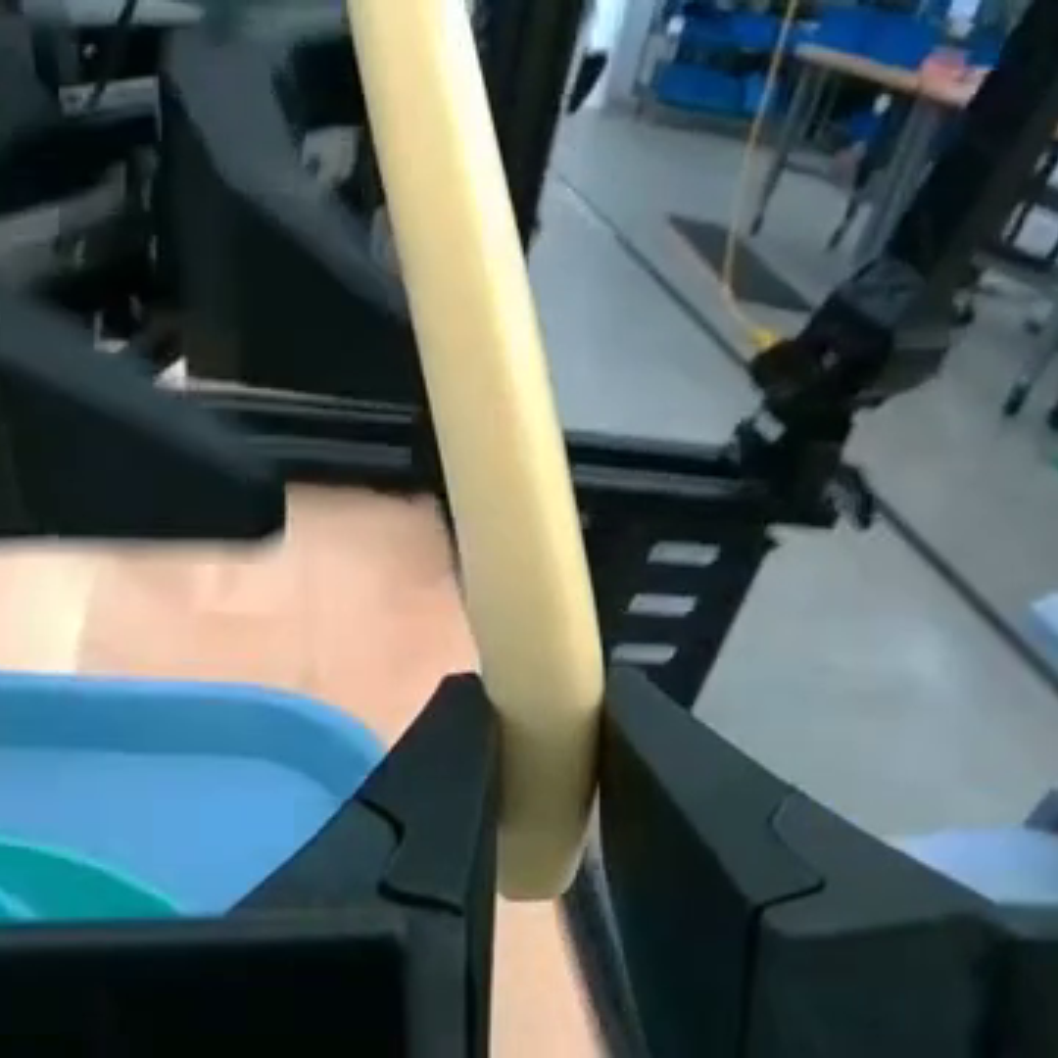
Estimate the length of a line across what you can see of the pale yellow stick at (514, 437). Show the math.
Actual span ≈ 1.2 cm
Edges: (443, 451), (559, 430)
Apparent span = √((559 - 443)² + (451 - 430)²) = 118 px
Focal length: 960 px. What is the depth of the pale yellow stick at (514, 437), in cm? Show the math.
Depth = focal length · actual span / apparent span = 960 · 1.2 / 118 = 9.8 cm
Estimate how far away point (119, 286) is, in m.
0.180
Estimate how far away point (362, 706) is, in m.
0.422
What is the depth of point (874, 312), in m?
0.559
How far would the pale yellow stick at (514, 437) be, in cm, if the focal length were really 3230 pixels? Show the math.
Depth = focal length · actual span / apparent span = 3230 · 1.2 / 118 = 32.8 cm
